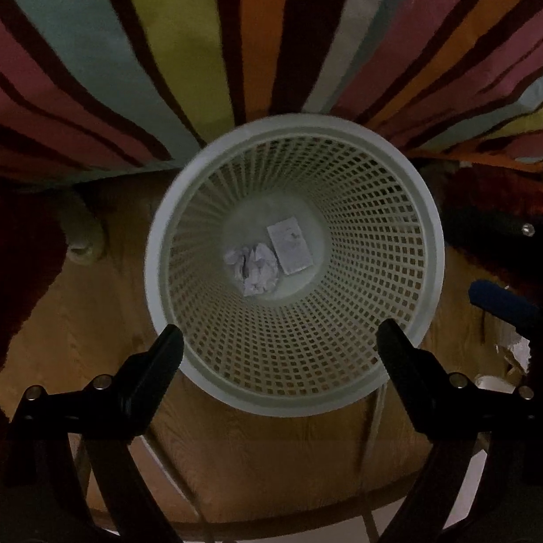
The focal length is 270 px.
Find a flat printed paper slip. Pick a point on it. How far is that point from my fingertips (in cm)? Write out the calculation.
Where the fingertips would meet: pixel (278, 328), depth ≈ 13.1 cm
Flat printed paper slip: pixel (291, 246), depth ≈ 40.2 cm
Forward = object depth − fingertip depth = 40.2 − 13.1 = 27.1 cm
Right of the fingertips ≈ 1.8 cm
Down from the fingertips ≈ -5.0 cm
Total distance = √(forward² + right² + down²) = √(27.1² + 1.8² + (-5.0)²) = 27.6 cm
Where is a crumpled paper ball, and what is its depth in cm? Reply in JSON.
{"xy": [254, 269], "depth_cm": 38.0}
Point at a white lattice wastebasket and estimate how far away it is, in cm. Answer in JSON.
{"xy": [421, 218], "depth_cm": 22.1}
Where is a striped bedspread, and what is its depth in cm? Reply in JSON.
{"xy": [174, 59], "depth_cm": 9.1}
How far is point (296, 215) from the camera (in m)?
0.407
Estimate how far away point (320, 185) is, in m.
0.318
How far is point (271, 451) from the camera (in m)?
0.497
